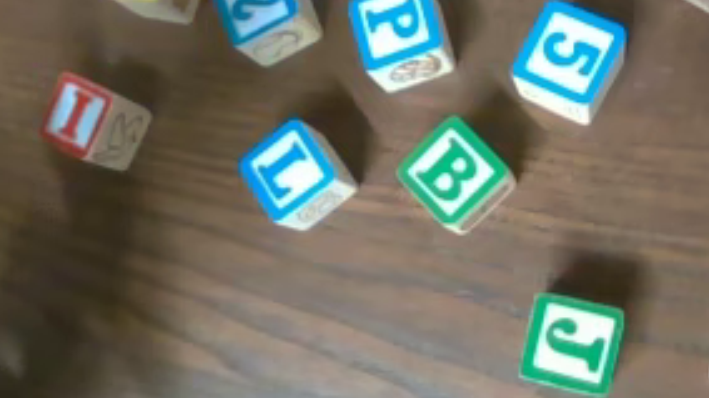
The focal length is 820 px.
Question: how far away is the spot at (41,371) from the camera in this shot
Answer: roughly 36.7 cm

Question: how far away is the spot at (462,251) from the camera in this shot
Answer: roughly 31.8 cm

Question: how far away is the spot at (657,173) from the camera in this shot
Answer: roughly 30.1 cm

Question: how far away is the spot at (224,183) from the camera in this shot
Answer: roughly 35.2 cm

